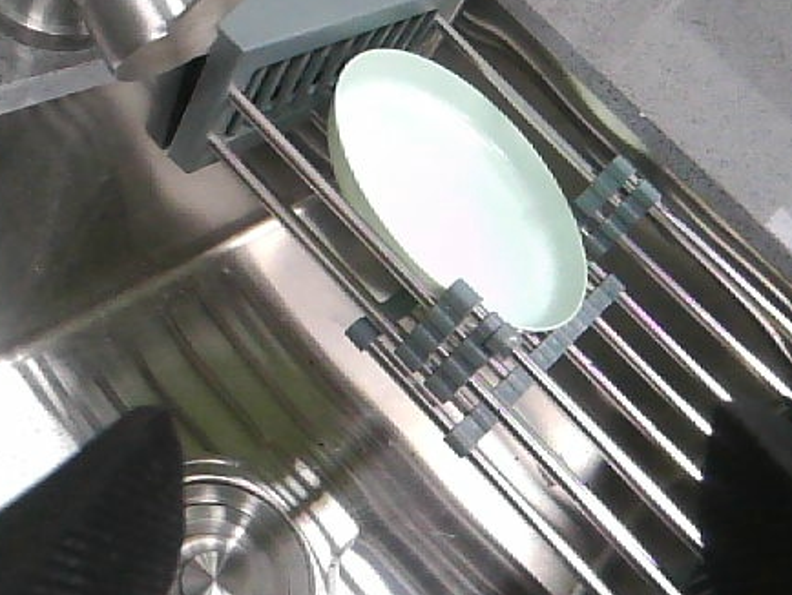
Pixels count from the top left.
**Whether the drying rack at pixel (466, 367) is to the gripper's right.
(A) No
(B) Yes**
B

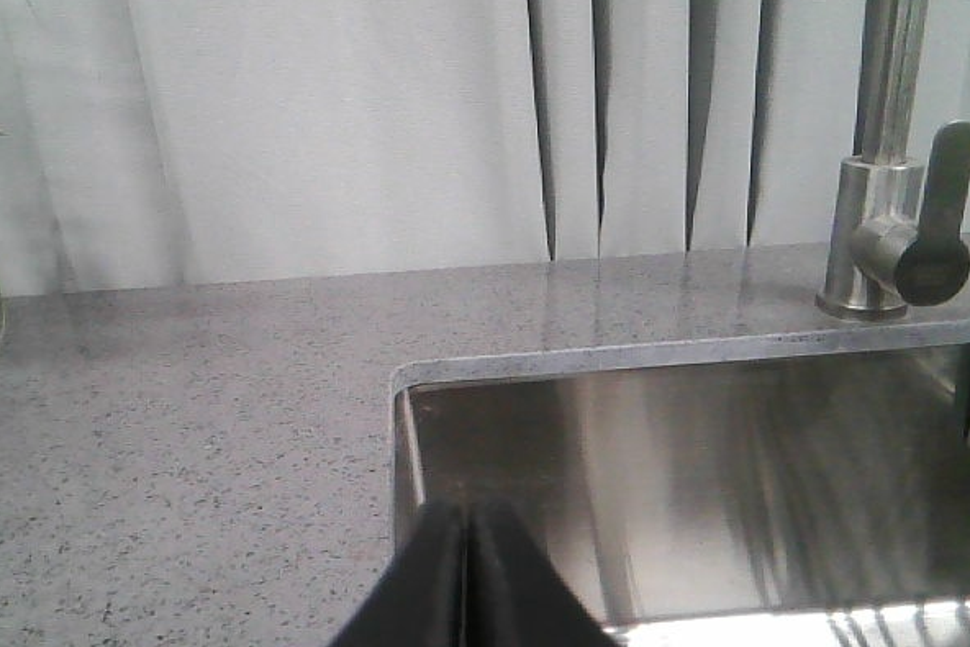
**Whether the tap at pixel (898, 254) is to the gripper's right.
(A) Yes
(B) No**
A

